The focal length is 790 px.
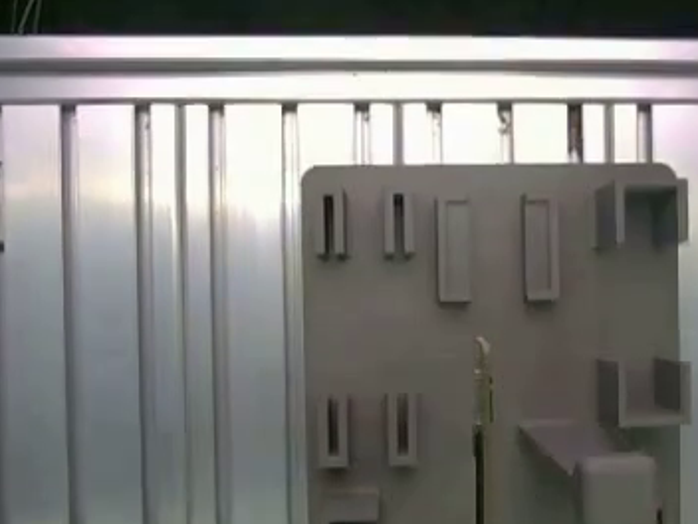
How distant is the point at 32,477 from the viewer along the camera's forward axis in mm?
442

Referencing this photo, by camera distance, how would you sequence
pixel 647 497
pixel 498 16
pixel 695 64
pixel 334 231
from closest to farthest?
1. pixel 647 497
2. pixel 334 231
3. pixel 695 64
4. pixel 498 16

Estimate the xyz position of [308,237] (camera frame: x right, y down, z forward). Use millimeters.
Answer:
(-21, -13, 433)

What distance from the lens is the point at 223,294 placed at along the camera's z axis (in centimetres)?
44.2

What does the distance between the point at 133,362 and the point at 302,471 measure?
11.0cm

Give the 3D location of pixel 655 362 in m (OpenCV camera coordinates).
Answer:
(0.169, 0.055, 0.418)

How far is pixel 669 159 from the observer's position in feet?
1.42

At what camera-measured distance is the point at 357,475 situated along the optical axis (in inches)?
16.77

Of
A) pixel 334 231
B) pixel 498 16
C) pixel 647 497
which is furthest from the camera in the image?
pixel 498 16

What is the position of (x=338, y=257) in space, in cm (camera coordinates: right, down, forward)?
(-0.5, -0.2, 43.0)

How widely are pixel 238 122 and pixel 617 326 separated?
238 mm

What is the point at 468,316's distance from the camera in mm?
426

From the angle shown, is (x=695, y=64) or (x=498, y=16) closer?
(x=695, y=64)

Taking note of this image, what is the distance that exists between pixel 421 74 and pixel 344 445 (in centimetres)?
20.8

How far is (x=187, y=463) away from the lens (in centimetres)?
44.0

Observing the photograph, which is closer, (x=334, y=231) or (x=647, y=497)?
(x=647, y=497)

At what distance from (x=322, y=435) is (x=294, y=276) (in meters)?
0.09

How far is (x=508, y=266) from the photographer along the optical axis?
16.79 inches

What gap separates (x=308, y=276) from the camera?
434 millimetres

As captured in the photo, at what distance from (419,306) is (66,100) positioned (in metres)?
0.22

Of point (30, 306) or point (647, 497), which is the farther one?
point (30, 306)

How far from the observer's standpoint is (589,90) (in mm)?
436

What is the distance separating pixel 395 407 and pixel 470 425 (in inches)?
1.83
